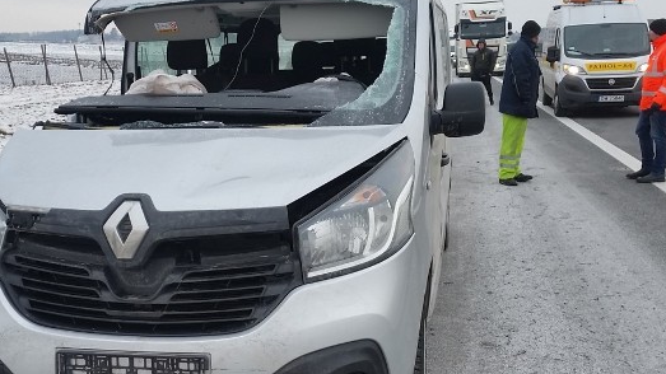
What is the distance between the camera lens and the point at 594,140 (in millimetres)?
13241

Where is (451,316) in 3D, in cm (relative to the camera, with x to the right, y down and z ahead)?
(69, 76, 477)

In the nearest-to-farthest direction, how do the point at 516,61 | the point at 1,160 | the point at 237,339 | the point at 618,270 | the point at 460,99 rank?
the point at 237,339 < the point at 1,160 < the point at 460,99 < the point at 618,270 < the point at 516,61

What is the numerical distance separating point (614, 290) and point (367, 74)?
6.97ft

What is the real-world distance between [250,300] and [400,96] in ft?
4.28

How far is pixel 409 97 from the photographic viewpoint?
11.3 feet

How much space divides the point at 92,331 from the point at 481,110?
6.63 feet

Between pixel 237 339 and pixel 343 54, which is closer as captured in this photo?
pixel 237 339

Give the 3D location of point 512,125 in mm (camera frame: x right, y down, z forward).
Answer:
(1984, -678, 9226)

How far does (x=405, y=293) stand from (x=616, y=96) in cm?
1506

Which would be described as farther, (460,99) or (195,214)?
(460,99)

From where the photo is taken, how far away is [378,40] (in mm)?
4228

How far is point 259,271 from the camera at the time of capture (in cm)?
254

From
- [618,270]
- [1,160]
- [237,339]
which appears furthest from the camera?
[618,270]

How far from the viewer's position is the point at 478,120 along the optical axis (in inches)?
145

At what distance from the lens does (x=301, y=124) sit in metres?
3.28

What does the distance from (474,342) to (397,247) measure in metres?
1.79

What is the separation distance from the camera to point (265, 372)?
8.08 ft

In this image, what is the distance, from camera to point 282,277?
8.35 feet

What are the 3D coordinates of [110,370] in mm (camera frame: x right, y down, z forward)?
(-702, 580, 2490)

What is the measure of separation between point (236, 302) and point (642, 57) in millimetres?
15743

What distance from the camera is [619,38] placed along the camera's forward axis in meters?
17.1

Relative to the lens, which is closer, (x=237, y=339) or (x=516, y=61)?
(x=237, y=339)
